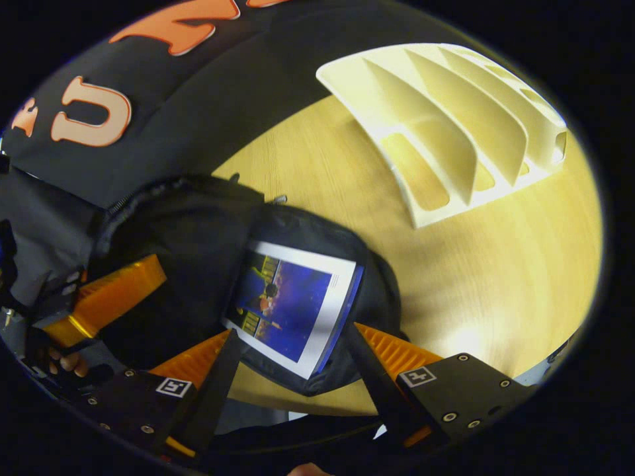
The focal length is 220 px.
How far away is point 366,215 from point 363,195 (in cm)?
4.0

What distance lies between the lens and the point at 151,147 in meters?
0.44

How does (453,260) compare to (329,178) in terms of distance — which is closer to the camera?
(453,260)

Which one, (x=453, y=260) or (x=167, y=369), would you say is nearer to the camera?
(x=167, y=369)

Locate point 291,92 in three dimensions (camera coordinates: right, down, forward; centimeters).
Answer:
(-4.7, -43.9, 43.1)

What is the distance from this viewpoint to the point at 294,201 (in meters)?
0.41

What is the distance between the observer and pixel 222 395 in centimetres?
7.3

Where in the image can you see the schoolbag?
(176, 231)

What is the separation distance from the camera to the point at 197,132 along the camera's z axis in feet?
1.53

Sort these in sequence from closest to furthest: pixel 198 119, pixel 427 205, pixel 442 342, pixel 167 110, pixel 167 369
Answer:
pixel 167 369 < pixel 442 342 < pixel 427 205 < pixel 167 110 < pixel 198 119

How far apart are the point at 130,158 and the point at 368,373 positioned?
80.4 cm

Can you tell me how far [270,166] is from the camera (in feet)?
1.62

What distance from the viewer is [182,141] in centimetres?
47.5

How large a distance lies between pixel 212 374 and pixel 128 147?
71.4cm

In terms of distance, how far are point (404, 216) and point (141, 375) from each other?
323mm

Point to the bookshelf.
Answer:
(454, 119)

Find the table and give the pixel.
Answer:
(487, 277)

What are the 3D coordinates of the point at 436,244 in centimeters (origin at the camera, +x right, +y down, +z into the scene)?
(15.7, 0.8, 24.6)

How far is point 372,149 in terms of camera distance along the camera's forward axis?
0.34m

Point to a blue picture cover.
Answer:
(292, 308)

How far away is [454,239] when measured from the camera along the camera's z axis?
233 millimetres
